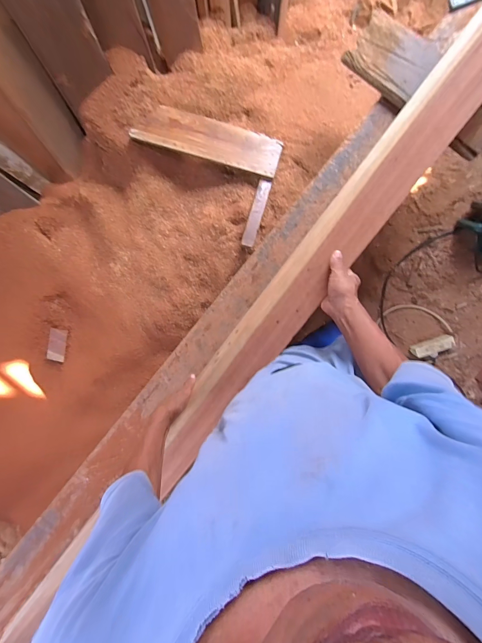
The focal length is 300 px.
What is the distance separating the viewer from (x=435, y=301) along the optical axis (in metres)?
1.259

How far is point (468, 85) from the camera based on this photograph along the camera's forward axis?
57.0 cm

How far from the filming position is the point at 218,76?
836 millimetres

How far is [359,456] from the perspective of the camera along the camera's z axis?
0.784 feet

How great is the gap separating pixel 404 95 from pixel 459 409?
2.502ft

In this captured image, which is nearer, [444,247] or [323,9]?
[323,9]

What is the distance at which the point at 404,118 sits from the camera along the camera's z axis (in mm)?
592

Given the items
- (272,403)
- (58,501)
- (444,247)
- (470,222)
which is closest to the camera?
(272,403)

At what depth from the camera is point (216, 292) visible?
84.5 centimetres

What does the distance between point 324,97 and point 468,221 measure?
0.711 m

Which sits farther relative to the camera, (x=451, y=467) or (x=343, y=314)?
(x=343, y=314)

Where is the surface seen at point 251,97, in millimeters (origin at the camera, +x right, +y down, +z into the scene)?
(32, -660, 884)

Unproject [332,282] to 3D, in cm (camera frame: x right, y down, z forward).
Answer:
(18.1, -7.7, 59.5)

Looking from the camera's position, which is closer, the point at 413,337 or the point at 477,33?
the point at 477,33

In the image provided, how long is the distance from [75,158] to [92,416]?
80.3 cm

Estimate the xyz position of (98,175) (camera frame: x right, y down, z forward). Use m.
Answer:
(-0.431, -0.440, 0.903)

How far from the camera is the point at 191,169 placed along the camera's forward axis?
863mm

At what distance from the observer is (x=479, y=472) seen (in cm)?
19.3

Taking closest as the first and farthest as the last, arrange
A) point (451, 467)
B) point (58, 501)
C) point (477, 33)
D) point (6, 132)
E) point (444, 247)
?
point (451, 467) → point (477, 33) → point (6, 132) → point (58, 501) → point (444, 247)

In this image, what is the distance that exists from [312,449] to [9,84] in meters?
0.922

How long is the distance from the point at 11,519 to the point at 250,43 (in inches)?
84.65

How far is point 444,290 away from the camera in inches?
49.17

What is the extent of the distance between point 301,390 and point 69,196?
2.882 ft
